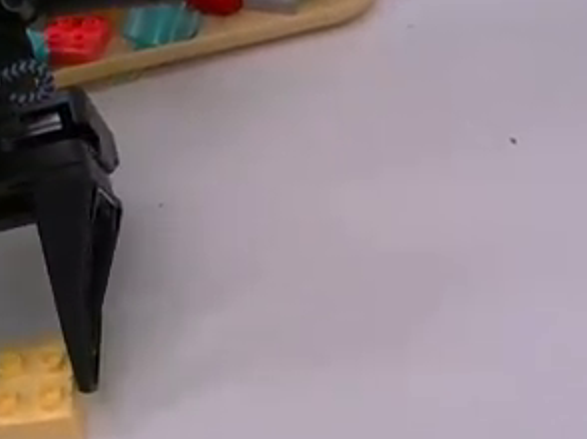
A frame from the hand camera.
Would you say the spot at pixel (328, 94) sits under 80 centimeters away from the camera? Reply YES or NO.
YES
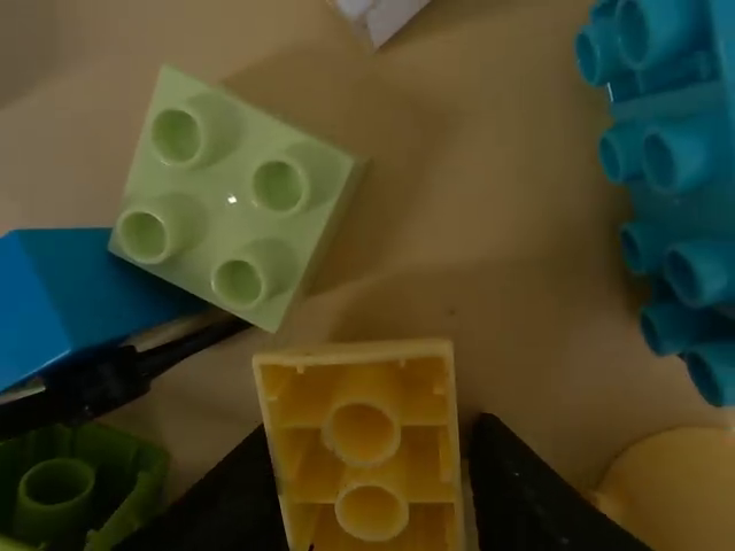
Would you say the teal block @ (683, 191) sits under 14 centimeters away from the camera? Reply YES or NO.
YES
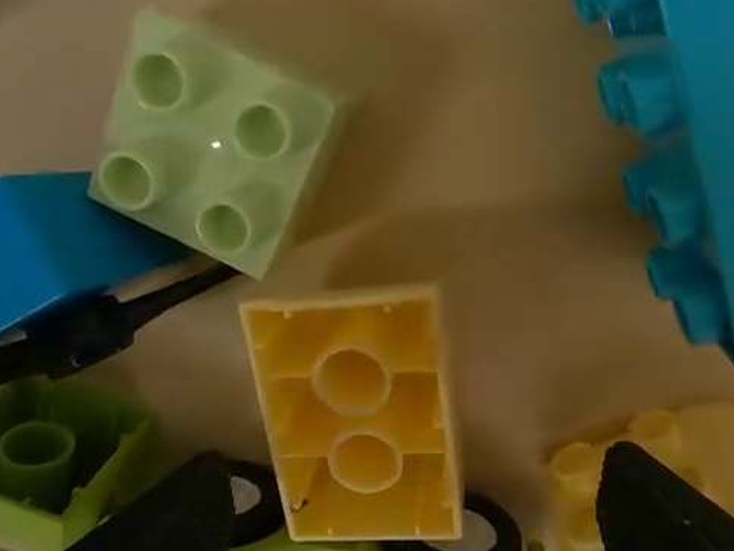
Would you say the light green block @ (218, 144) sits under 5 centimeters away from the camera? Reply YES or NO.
NO
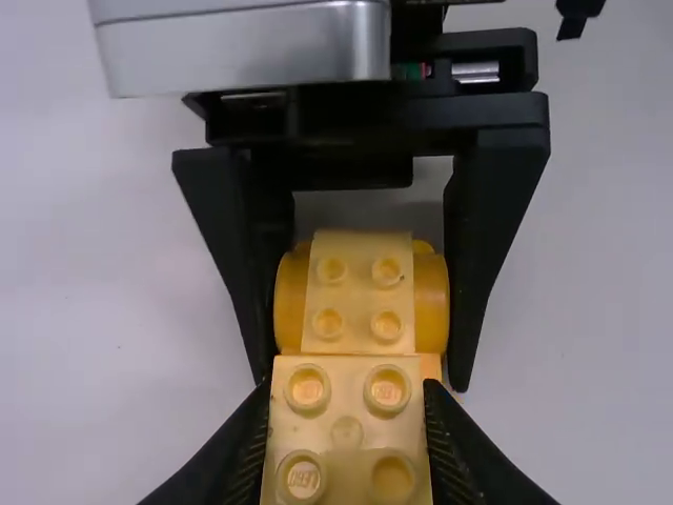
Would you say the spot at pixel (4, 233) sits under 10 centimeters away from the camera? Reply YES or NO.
NO
